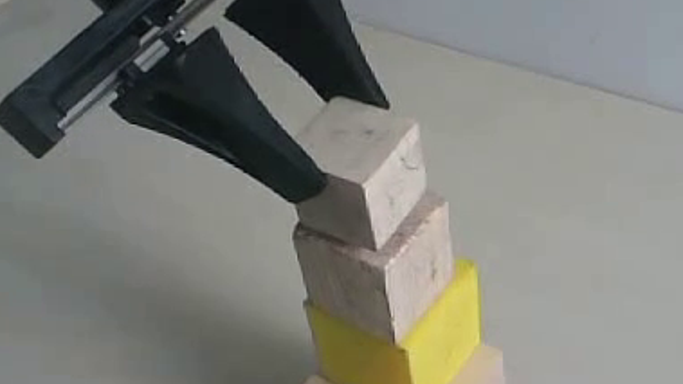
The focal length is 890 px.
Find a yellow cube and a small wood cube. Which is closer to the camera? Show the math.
Yellow cube: pixel (404, 377), depth: about 41.3 cm
Small wood cube: pixel (368, 148), depth: about 35.1 cm
Depths: 35.1 < 41.3
Closer to the camera: small wood cube
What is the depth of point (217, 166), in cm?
73.3
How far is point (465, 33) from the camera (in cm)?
82.0
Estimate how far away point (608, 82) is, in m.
0.768
